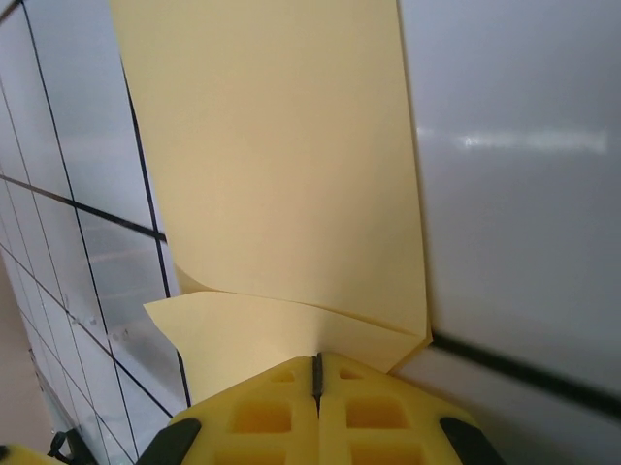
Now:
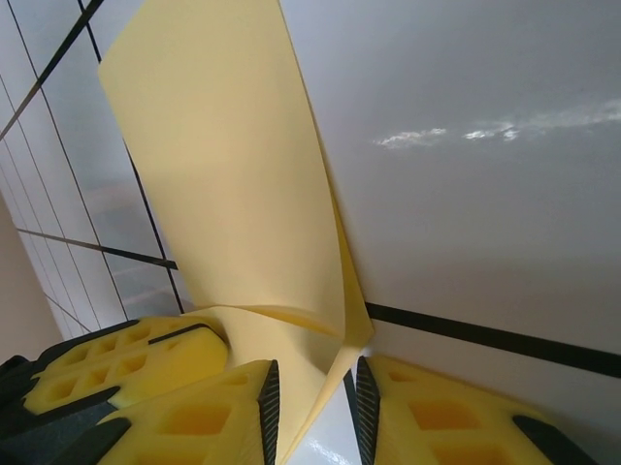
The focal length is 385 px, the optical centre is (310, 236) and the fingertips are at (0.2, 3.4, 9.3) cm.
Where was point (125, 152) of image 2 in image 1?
[125, 93]
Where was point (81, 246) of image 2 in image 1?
[50, 197]
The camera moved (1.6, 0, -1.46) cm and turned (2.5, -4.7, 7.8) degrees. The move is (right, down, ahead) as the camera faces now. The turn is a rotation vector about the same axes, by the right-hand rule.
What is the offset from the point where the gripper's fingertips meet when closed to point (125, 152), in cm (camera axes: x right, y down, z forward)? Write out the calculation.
Same point in image 1: (125, 93)
Lens distortion: small
Without the rotation = (125, 93) rotated by (-2.5, 4.7, -7.8) degrees = (149, 139)
Disparity in x = 149 - 125 = 24 px
Pixels from centre = 149 - 310 = -161 px
Depth = (focal length · move right - pixels from centre · move ahead) / disparity = (385 · 1.6 - (-161) · (-1.46)) / 24 = (616 - 235.06) / 24 = 380.94 / 24 = 15.9 cm
Right of the camera = (x - centre x) · depth / focal length = (125 - 310) · 15.9 / 385 = -7.6 cm
Down from the camera = (y - centre y) · depth / focal length = (152 - 236) · 15.9 / 385 = -3.5 cm
From the fingertips = (right, down, depth) - fingertips = (-7.6, -3.5, 15.9) - (0.2, 3.4, 9.3) = (-7.8, -6.9, 6.6) cm
Between the fingers? no
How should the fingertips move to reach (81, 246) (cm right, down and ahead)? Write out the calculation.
Same point in image 1: (50, 197)
Lens distortion: small
Without the rotation = (50, 197) rotated by (-2.5, 4.7, -7.8) degrees = (92, 247)
Disparity in x = 92 - 81 = 11 px
Pixels from centre = 92 - 310 = -218 px
Depth = (focal length · move right - pixels from centre · move ahead) / disparity = (385 · 1.6 - (-218) · (-1.46)) / 11 = (616 - 318.28) / 11 = 297.72 / 11 = 27.1 cm
Right of the camera ≈ -16.3 cm
Down from the camera ≈ 0.7 cm
From the fingertips = (right, down, depth) - fingertips = (-16.3, 0.7, 27.1) - (0.2, 3.4, 9.3) = (-16.5, -2.7, 17.8) cm
Between the fingers? no
